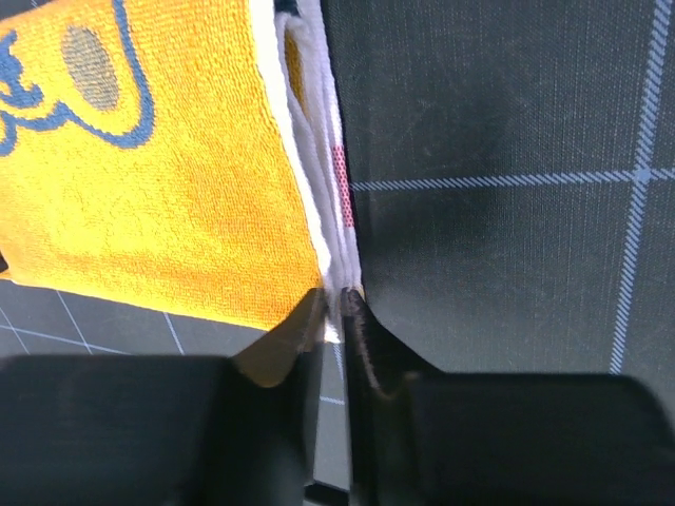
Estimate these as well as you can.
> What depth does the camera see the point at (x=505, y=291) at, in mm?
137 mm.
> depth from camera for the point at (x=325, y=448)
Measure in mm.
225 mm.
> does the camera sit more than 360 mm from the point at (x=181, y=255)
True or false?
False.
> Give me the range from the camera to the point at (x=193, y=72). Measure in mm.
128 mm.
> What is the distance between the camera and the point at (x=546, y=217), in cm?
12.1 cm.
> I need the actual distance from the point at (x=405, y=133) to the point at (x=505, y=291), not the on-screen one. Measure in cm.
6.2 cm.
